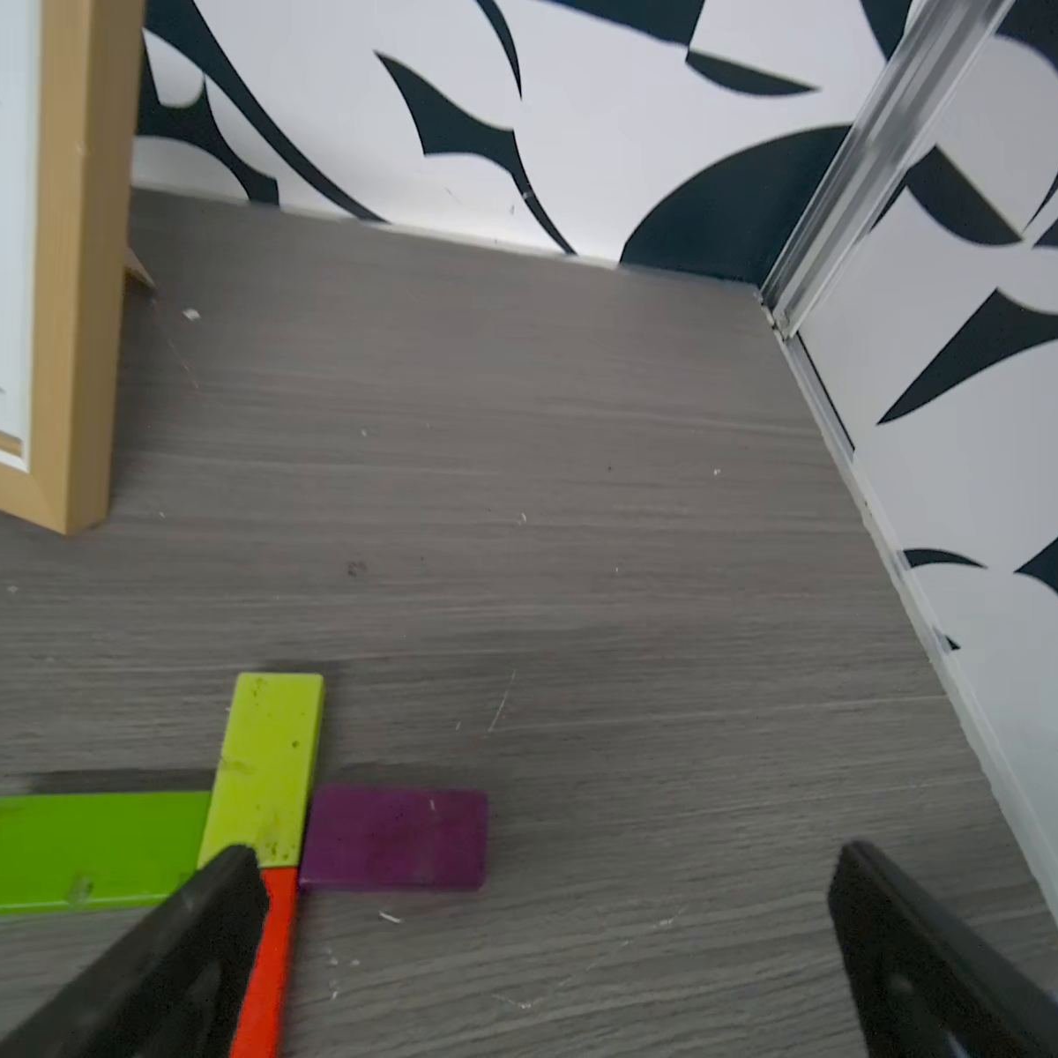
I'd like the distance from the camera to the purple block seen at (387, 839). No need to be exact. 20cm or so.
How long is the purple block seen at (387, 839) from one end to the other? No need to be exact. I'd put the purple block seen at (387, 839) at 6cm.
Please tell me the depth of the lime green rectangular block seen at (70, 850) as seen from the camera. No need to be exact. 17cm from the camera.
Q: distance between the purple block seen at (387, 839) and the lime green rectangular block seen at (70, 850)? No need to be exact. It comes to 9cm.
